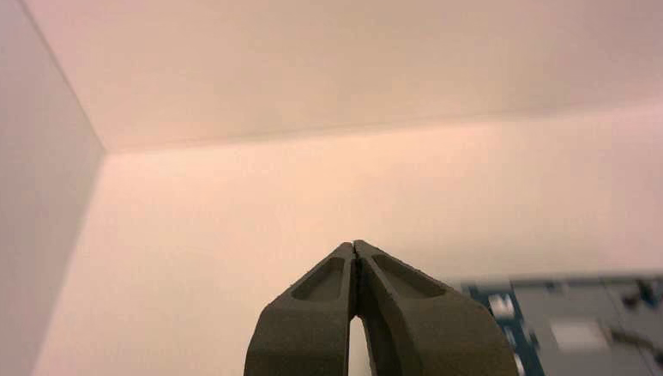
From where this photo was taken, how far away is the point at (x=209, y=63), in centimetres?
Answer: Approximately 53.6 centimetres.
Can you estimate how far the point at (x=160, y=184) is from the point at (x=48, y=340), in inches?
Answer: Best guess: 9.6 inches.
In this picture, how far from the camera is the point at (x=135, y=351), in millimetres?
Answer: Roughly 414 millimetres from the viewpoint.
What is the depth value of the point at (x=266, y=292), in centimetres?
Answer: I'd estimate 46.4 centimetres.
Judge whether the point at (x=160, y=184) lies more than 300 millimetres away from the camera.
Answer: yes
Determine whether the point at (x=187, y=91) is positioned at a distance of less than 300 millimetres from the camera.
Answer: no
